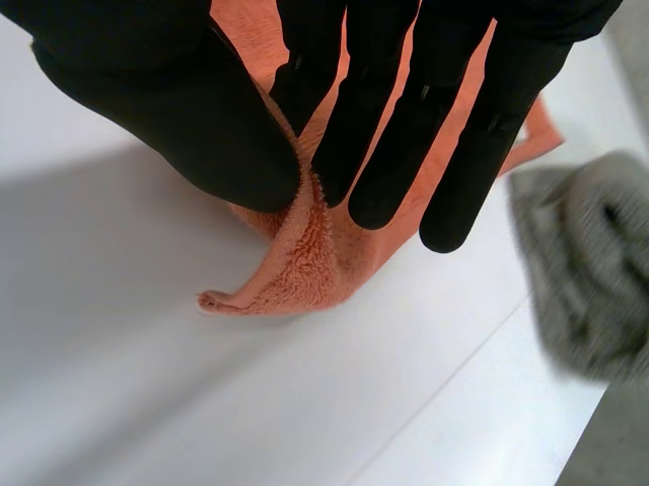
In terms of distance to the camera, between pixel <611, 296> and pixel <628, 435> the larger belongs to pixel <628, 435>.
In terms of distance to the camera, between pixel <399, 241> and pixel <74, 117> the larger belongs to pixel <399, 241>.
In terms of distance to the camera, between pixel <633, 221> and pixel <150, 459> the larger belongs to pixel <633, 221>.
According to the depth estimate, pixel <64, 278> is 15.9 cm from the camera.
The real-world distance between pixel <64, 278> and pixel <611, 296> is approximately 34.2 cm.
